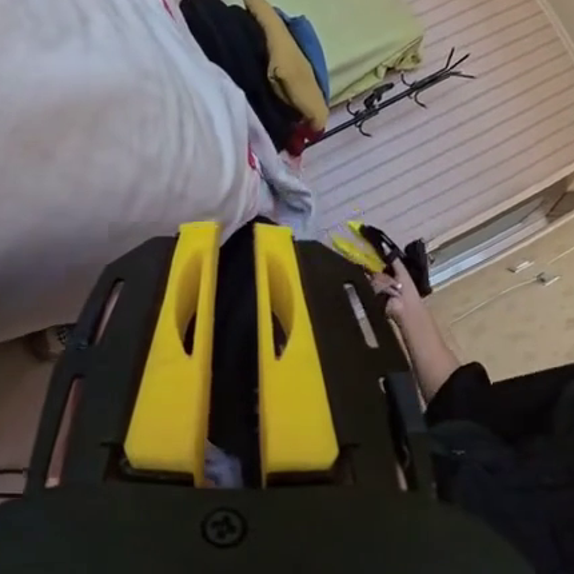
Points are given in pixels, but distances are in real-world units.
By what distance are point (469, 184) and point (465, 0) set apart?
171.3 cm

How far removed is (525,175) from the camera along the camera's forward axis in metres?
2.899

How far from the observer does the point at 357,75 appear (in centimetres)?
262.4

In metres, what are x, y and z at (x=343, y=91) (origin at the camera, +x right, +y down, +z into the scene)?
(0.485, -1.538, 2.741)

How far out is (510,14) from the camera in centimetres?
256.6

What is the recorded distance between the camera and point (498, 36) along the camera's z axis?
2641 mm

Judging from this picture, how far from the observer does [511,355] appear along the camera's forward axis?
1227 millimetres

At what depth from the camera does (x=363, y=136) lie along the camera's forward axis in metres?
2.989

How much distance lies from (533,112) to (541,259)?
1.880 m

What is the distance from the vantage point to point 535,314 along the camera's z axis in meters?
1.373

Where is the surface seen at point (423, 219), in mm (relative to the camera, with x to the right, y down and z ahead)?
(1181, -551, 3105)

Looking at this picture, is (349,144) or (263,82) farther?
(349,144)

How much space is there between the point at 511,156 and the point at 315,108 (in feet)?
9.122

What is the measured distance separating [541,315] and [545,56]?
2.878m

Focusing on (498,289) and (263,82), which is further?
(498,289)

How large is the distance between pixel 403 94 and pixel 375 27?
57.4 centimetres

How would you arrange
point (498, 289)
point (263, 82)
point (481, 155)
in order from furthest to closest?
point (481, 155) > point (498, 289) > point (263, 82)

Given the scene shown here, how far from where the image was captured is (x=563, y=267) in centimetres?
155.9

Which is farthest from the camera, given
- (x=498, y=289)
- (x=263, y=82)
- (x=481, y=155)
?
(x=481, y=155)

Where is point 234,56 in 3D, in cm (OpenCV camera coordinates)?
(-12.0, -55.9, 80.4)

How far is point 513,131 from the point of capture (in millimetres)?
2829

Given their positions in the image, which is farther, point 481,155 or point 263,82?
point 481,155

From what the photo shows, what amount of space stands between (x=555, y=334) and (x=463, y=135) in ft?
7.600
